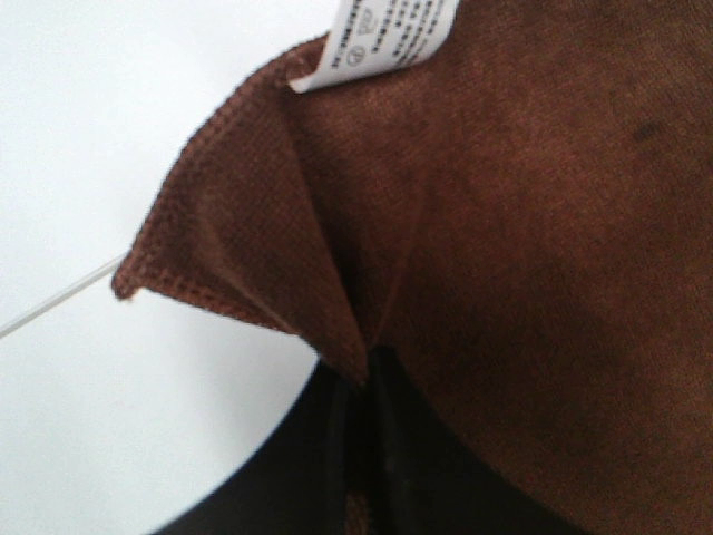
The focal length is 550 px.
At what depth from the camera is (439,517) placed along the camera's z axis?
0.061 m

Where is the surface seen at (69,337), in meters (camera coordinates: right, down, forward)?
(-0.135, 0.045, 0.263)

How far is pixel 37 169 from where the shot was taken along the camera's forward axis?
29.9 cm

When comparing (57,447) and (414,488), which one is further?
(57,447)

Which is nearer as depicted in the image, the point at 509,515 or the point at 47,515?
the point at 509,515

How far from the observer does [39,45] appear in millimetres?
329

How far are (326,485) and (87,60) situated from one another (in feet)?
1.058

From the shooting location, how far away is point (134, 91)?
30.9 cm

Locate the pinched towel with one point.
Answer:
[468,223]

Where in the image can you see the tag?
(379, 33)

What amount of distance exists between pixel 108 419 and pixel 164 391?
2.7 cm

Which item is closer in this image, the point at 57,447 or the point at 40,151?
the point at 57,447

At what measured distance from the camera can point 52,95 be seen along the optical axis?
31.5 cm

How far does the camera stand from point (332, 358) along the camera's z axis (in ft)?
0.349

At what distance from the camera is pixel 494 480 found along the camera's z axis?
0.071 metres

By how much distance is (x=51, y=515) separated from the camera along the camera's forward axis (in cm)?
23.5

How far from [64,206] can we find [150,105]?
71 millimetres

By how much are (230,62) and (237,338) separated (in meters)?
0.154

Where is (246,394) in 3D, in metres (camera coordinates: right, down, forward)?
(-0.047, 0.066, 0.242)
